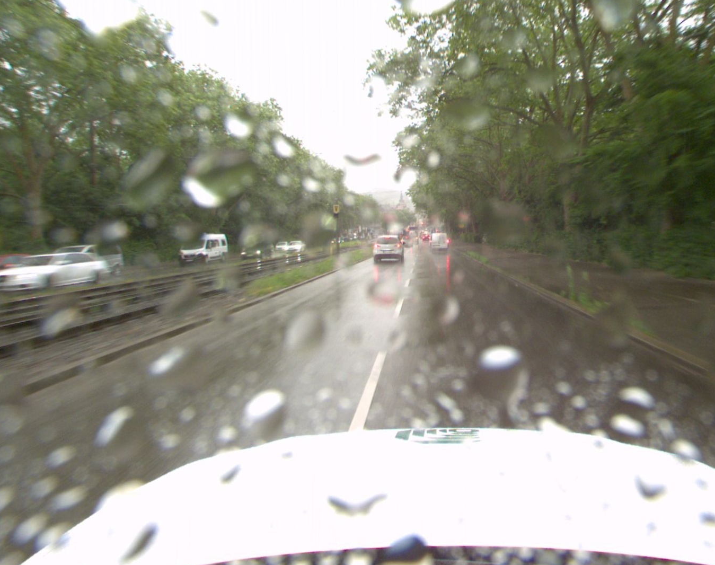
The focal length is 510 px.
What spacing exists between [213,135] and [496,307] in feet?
162

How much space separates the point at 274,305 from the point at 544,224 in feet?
77.9

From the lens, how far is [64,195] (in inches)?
1519

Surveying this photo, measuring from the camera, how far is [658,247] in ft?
49.9

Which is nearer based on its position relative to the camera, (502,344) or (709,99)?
(502,344)

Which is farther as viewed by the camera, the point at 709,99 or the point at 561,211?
the point at 561,211

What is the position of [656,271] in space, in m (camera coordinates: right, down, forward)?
(9.24, -0.30, 14.74)

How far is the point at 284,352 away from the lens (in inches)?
281

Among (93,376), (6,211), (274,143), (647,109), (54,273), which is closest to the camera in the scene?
(93,376)

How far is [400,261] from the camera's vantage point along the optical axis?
30.9 m

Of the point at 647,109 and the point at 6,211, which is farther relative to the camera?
the point at 6,211

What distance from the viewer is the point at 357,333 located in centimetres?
831

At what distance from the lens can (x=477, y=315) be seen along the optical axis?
9746mm

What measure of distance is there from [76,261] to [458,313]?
17.2 meters

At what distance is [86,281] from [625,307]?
2030cm

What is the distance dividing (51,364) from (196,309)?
16.3 ft

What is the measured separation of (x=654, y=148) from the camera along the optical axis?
1394 centimetres

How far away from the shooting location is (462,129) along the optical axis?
126ft

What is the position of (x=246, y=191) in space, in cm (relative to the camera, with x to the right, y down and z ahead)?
(-1408, -1199, 6946)

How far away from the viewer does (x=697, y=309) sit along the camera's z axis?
8293 millimetres

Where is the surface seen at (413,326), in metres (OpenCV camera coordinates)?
(0.98, 0.71, 8.62)

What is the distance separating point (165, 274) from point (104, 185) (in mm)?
21302

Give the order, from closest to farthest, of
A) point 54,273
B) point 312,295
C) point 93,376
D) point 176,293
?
point 93,376 → point 312,295 → point 176,293 → point 54,273
